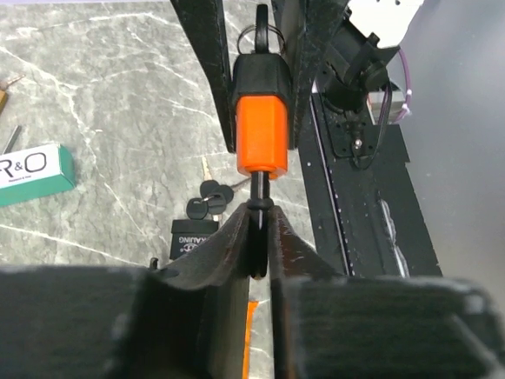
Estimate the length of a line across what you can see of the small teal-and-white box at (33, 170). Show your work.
Real span ~ 6.1 cm
Opposite edges: (28, 149), (39, 197)
Span in pixels = sqrt((39 - 28)**2 + (197 - 149)**2) = 49 px
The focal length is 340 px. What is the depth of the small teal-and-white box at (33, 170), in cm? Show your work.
Depth = focal length * real span / span in pixels = 340 * 6.1 / 49 = 42.3 cm
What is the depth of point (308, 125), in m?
0.52
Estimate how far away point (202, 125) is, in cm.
49.6
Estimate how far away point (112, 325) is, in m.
0.04
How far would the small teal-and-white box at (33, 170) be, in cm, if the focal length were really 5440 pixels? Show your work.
Depth = focal length * real span / span in pixels = 5440 * 6.1 / 49 = 677.2 cm
